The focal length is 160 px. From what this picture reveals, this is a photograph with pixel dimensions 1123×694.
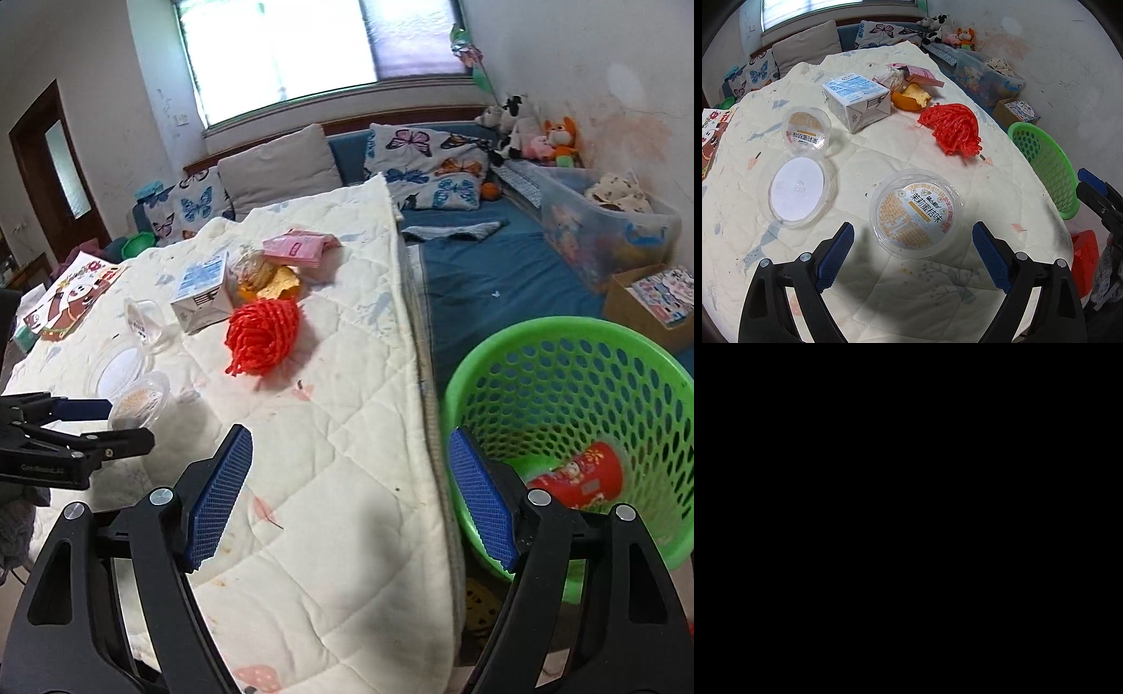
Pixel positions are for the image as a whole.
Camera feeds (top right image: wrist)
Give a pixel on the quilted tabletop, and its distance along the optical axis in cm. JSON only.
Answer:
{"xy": [885, 164], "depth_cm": 17.7}

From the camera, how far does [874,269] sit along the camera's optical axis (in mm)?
121

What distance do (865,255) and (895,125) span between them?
16.5 centimetres

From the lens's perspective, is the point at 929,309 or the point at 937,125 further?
the point at 937,125

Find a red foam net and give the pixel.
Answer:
(951,129)

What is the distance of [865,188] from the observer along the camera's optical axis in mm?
159

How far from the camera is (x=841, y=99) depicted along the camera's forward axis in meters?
0.165

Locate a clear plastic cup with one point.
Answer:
(916,210)

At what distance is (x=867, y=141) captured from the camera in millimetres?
192

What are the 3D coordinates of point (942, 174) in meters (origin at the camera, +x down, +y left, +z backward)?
(-0.005, -0.034, -0.179)

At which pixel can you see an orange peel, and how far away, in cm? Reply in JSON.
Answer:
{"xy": [912, 98], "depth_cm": 20.6}

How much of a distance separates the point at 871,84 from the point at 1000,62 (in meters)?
0.964

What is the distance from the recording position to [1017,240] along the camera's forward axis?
0.147 m

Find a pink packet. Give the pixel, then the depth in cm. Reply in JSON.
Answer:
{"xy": [922, 75], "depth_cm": 21.7}

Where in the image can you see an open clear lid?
(795, 190)

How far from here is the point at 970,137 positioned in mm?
168

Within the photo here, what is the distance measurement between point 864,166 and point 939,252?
0.117 meters

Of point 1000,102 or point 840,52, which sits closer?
point 1000,102

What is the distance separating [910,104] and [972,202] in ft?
0.514

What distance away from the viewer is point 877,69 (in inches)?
12.29

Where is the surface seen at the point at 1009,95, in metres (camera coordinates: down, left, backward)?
(-0.509, -0.588, -0.758)

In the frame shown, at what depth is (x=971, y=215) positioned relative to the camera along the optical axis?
0.157 metres

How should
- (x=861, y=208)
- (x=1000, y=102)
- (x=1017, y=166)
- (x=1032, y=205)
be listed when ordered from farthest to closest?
1. (x=1000, y=102)
2. (x=1017, y=166)
3. (x=1032, y=205)
4. (x=861, y=208)
